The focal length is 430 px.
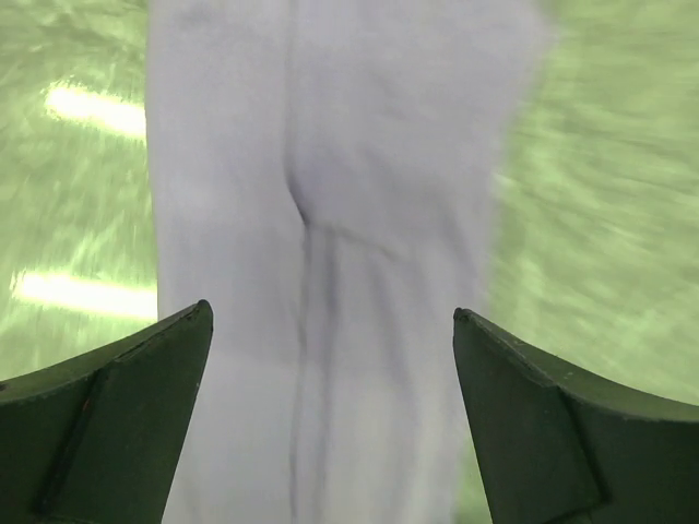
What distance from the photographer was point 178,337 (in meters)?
0.120

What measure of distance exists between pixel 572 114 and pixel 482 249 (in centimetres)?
11.6

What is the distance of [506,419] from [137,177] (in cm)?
23.4

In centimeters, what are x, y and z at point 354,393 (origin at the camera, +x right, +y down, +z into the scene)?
(0.5, 9.5, 31.5)

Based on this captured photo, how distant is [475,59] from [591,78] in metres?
0.092

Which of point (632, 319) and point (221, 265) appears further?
point (632, 319)

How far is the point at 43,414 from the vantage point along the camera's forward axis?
0.068 m

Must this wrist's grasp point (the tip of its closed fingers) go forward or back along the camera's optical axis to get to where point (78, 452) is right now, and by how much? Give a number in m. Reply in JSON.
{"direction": "back", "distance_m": 0.073}

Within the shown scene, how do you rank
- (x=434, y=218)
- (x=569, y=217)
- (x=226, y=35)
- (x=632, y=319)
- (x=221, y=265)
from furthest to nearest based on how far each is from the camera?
(x=632, y=319) → (x=569, y=217) → (x=434, y=218) → (x=221, y=265) → (x=226, y=35)

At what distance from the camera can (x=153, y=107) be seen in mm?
240

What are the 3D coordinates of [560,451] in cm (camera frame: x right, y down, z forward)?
(3.7, 3.2, 7.3)

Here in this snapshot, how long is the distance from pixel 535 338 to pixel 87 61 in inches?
14.04

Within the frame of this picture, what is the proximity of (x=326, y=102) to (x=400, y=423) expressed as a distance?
0.240 m

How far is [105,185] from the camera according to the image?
0.800 feet

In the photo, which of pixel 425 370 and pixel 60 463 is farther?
pixel 425 370

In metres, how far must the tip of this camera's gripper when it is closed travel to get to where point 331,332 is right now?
0.153

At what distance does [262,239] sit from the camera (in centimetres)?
27.2

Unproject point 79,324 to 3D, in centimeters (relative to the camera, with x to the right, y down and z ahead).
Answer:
(-16.4, 3.7, 25.9)

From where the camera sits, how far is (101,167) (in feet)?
0.791

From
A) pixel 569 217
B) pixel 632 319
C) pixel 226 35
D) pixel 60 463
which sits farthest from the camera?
pixel 632 319

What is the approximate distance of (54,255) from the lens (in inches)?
9.70

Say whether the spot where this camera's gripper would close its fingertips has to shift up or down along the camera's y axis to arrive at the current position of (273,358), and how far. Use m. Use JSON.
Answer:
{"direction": "down", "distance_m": 0.047}

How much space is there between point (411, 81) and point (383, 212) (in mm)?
85

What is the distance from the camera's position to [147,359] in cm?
10.2

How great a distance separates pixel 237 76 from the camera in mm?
246

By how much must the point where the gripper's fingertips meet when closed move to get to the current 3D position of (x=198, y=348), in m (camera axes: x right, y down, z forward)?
(-0.042, 0.009, -0.014)

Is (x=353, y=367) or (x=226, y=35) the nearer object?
(x=226, y=35)
